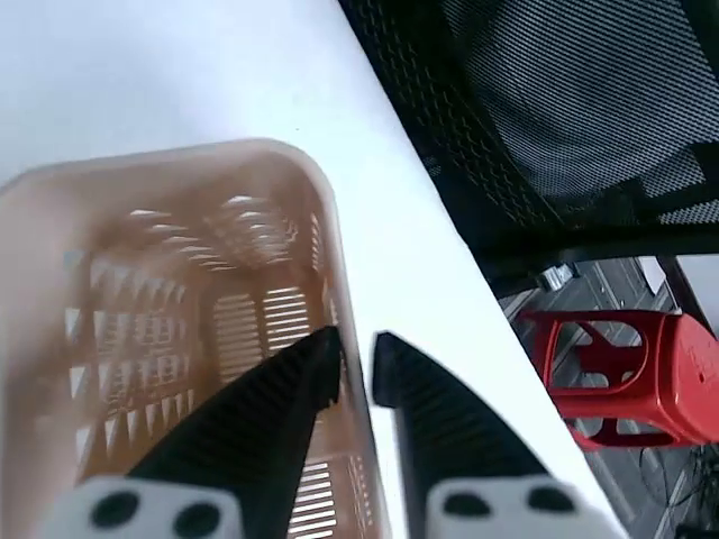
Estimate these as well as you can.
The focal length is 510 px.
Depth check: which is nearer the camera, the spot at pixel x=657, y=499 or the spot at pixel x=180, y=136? Pretty sure it's the spot at pixel x=180, y=136.
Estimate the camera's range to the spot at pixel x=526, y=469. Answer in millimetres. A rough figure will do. 84 mm, roughly.
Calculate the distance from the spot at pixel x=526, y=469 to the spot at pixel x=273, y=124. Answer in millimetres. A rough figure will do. About 282 mm.
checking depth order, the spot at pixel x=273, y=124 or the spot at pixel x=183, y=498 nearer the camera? The closer one is the spot at pixel x=183, y=498.
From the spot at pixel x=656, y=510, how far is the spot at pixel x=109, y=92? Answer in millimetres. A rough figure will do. Around 1929 mm, point to point.
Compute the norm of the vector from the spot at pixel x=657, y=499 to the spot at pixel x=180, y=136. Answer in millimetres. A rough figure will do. My estimate is 1896 mm.
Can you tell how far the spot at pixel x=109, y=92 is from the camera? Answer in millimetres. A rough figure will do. Approximately 272 mm.
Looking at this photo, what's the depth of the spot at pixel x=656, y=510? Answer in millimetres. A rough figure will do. About 1606 mm.
